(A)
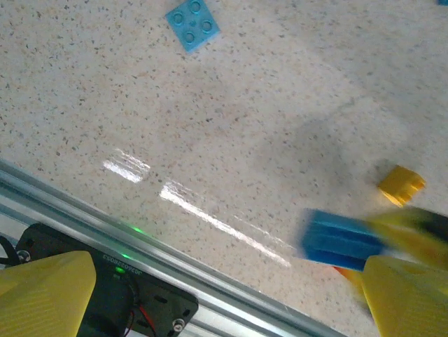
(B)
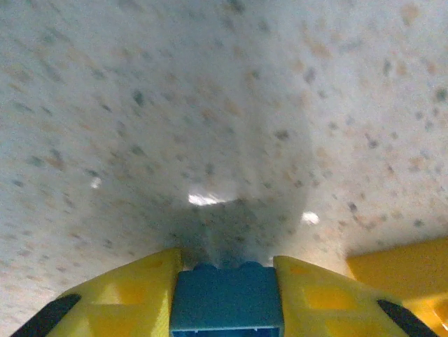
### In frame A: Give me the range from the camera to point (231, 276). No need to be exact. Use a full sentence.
Point (231, 276) lies at roughly 31 centimeters from the camera.

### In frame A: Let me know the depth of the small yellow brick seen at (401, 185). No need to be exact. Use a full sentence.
The distance from the camera to the small yellow brick seen at (401, 185) is 27 centimeters.

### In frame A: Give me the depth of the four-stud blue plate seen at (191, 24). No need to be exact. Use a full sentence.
In camera coordinates, the four-stud blue plate seen at (191, 24) has a depth of 21 centimeters.

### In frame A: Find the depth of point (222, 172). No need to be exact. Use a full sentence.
The distance between the lens and point (222, 172) is 27 centimeters.

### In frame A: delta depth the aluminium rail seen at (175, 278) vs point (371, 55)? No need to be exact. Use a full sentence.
The front-to-back separation from point (371, 55) back to the aluminium rail seen at (175, 278) is 6 centimeters.

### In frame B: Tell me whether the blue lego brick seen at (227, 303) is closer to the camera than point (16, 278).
Yes

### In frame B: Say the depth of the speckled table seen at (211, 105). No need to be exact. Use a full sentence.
Relative to the camera, the speckled table seen at (211, 105) sits at a depth of 6 centimeters.

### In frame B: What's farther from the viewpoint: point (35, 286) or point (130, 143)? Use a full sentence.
Of point (35, 286) and point (130, 143), the more remote from the camera is point (35, 286).

